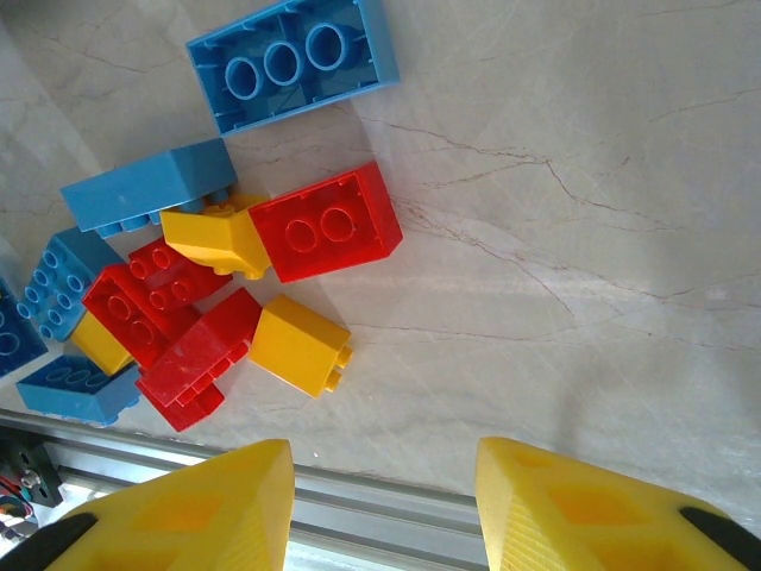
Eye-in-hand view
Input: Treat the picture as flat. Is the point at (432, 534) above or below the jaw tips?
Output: below
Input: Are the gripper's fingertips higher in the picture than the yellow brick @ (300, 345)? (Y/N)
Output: N
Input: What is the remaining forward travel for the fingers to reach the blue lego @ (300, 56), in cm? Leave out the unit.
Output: 9.3
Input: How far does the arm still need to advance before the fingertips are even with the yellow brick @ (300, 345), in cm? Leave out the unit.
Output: 10.3
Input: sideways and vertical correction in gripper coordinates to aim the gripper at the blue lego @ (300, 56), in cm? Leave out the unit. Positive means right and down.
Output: [-2.5, -7.3]
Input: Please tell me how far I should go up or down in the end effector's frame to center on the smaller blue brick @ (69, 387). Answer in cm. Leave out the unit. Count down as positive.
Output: 9.4
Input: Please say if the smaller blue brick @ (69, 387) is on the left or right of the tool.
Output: left
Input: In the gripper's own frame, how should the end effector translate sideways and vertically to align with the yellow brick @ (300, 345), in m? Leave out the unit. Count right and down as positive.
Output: [-0.034, 0.040]
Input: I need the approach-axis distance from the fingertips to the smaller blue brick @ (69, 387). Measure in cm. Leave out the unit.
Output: 14.1
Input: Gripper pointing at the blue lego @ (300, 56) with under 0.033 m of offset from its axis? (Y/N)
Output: N
